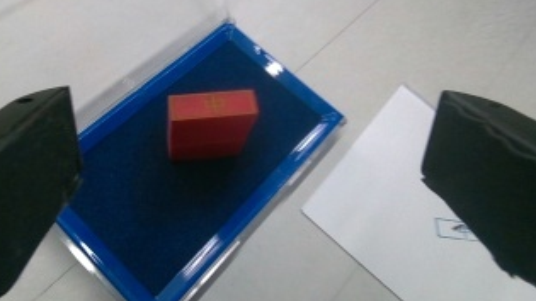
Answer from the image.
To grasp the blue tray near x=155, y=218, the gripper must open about 8 cm.
